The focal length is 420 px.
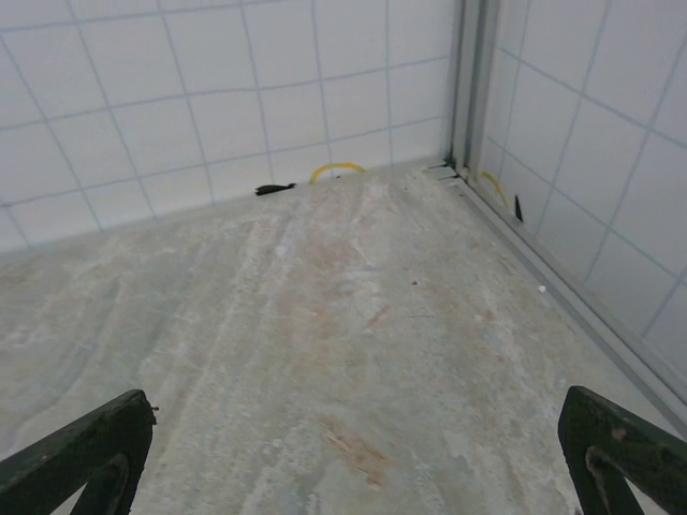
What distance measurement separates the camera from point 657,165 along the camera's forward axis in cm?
30.1

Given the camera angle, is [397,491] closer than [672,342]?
Yes

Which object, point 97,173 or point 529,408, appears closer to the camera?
point 529,408

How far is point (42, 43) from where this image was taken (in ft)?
1.199

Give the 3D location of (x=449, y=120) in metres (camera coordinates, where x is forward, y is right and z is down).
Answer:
(0.517, 0.126, -0.170)

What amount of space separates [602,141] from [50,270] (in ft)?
1.704

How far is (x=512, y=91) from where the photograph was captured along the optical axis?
0.440 m

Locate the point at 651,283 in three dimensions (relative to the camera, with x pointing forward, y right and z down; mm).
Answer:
(330, 241, 20)

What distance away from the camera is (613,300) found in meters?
0.372

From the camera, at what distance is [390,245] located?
398 millimetres

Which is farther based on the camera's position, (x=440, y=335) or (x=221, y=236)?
(x=221, y=236)

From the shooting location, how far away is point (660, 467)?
65mm

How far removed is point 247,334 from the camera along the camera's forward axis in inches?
13.05

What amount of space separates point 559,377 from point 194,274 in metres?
0.312

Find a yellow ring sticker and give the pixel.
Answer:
[335, 171]

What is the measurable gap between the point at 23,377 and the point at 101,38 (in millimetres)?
297

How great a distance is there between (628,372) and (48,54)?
536mm

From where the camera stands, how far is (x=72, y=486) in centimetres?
7.0
